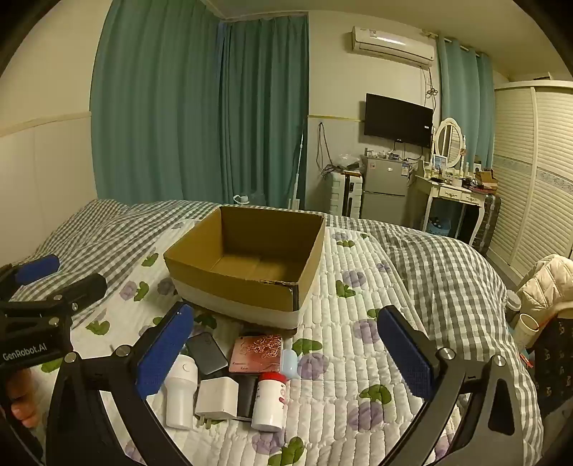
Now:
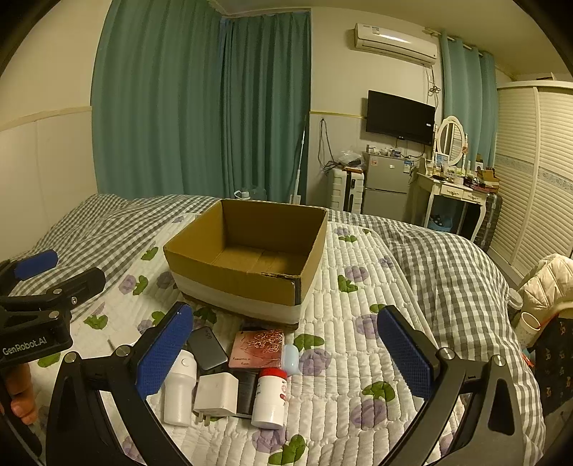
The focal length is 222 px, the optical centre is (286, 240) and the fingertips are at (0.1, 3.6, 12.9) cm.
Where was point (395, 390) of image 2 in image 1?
[391, 393]
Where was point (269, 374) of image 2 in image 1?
[269, 378]
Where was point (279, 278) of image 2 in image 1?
[277, 285]
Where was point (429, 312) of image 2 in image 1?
[426, 316]
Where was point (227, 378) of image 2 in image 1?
[228, 382]
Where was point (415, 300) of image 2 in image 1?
[412, 305]
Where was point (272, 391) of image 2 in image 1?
[271, 395]
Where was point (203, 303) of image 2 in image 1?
[203, 309]
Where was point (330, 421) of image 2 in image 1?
[328, 423]
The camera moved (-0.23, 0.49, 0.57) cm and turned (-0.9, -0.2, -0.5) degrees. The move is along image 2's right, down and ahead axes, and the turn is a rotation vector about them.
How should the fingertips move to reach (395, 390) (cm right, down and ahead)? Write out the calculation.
Match in image 1: (391, 393)
Lens distortion: too large to triangulate
Depth ≈ 19.5 cm
Right of the camera ≈ 13.0 cm
Down from the camera ≈ 17.8 cm
Offset = (right, down, depth) − fingertips = (13.0, 17.8, 19.5) − (0.1, 3.6, 12.9) = (12.9, 14.2, 6.6) cm
Between the fingers? no
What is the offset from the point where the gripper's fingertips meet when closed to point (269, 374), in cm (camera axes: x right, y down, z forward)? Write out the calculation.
Match in image 1: (269, 378)
Lens distortion: too large to triangulate
Depth ≈ 22.7 cm
Right of the camera ≈ -1.9 cm
Down from the camera ≈ 15.8 cm
Offset = (right, down, depth) − fingertips = (-1.9, 15.8, 22.7) − (0.1, 3.6, 12.9) = (-2.0, 12.2, 9.8) cm
Between the fingers? no
